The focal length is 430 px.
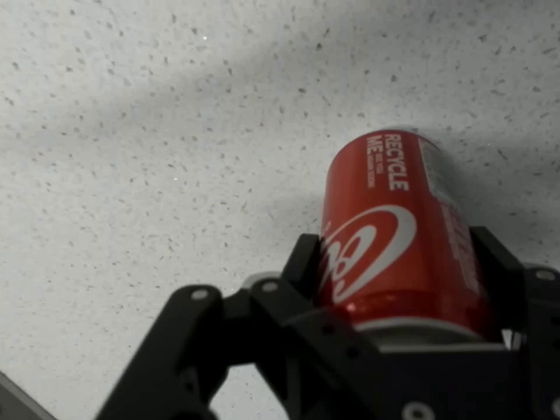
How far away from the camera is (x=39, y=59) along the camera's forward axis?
7.80 inches

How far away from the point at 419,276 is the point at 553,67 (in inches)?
4.28

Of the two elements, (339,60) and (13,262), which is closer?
(339,60)

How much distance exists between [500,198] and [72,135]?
0.212 meters

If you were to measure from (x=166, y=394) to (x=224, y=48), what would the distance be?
0.458ft

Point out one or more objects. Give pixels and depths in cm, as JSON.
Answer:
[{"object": "small red cylindrical metal can", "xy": [401, 242], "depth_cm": 12.9}, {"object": "flat white countertop", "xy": [139, 192], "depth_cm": 23.5}]

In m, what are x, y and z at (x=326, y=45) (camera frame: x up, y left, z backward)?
(0.067, -0.019, -0.171)

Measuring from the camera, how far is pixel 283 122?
7.66 inches

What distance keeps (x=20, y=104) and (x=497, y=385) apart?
230 mm

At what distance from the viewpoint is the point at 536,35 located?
6.05 inches

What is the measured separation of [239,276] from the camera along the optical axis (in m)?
0.260

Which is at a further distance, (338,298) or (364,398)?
(338,298)

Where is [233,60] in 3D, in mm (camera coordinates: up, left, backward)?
(63, 20, -182)

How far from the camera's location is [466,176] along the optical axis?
19.4cm

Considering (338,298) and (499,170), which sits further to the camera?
(499,170)

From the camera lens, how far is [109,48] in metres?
0.189

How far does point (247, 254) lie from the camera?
0.249m

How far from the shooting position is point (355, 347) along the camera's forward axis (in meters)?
0.085
